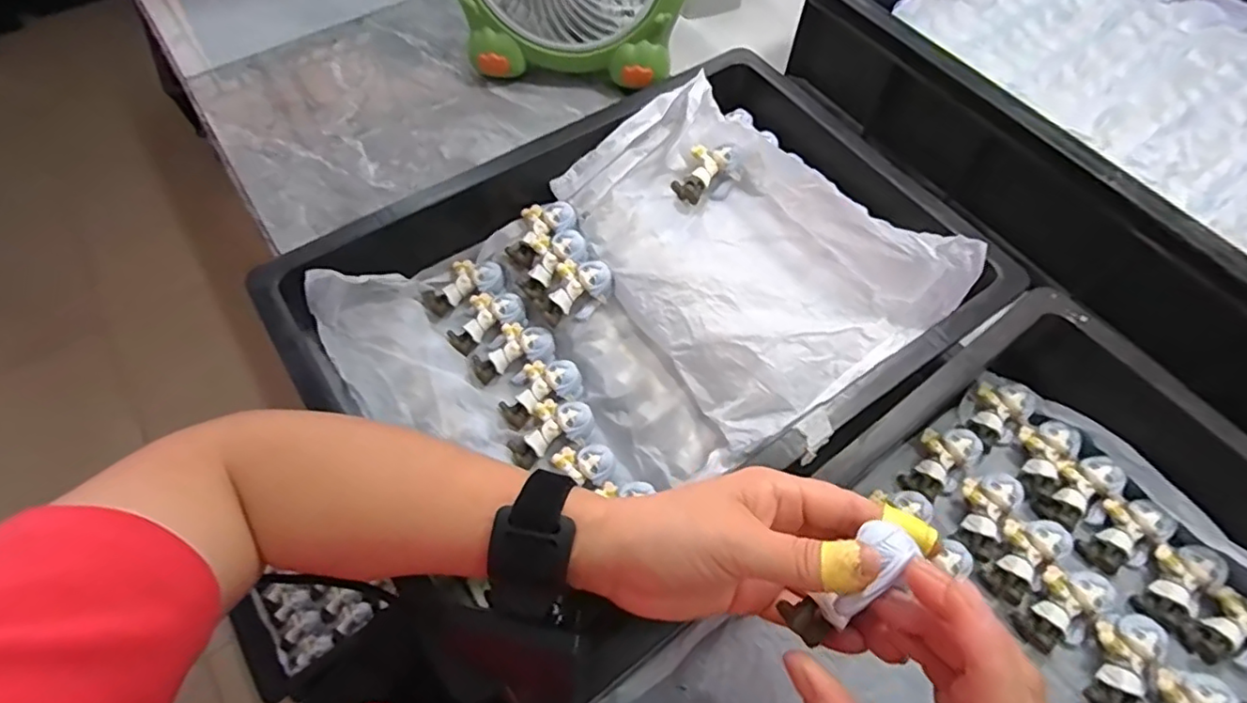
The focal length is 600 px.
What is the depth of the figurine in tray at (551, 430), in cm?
43.2
